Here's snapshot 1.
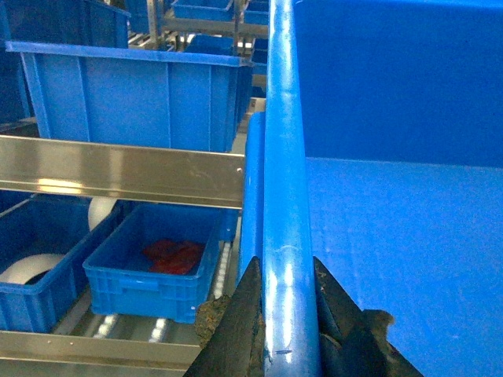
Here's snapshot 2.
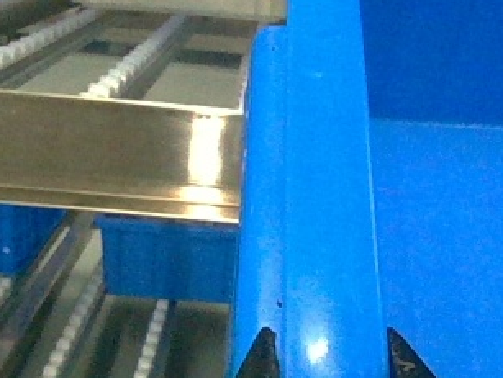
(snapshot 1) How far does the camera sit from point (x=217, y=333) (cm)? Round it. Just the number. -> 7
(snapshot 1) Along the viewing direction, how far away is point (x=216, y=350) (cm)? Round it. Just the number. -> 6
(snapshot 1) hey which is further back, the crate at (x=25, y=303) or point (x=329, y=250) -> crate at (x=25, y=303)
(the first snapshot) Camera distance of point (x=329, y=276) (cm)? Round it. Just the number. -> 9
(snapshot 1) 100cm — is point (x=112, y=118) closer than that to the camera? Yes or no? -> yes
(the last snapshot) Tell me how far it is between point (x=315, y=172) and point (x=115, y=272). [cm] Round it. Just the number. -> 114
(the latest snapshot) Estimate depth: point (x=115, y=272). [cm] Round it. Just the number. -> 121
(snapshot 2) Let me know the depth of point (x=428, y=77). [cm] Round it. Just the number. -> 29
